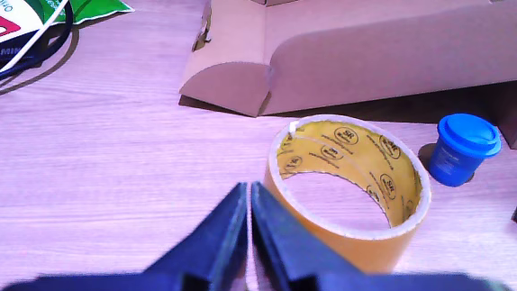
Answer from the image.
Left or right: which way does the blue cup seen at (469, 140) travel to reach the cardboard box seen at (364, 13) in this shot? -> Left
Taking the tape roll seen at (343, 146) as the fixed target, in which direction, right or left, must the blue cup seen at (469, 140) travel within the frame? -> Left
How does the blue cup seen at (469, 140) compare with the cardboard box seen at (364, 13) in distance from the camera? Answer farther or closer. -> Closer
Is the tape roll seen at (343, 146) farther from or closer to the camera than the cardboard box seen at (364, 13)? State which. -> Closer
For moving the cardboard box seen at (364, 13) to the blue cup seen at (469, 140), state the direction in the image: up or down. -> Down
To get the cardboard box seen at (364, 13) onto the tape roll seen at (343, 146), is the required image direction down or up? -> Down
